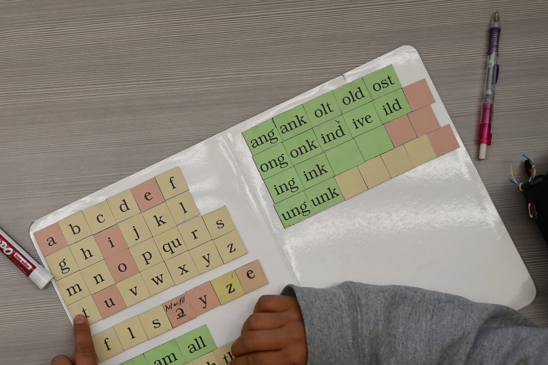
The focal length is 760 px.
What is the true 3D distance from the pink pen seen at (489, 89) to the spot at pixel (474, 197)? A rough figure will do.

110 mm

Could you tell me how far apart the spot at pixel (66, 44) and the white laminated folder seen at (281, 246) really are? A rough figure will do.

295 mm

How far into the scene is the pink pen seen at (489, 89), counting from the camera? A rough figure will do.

761 mm

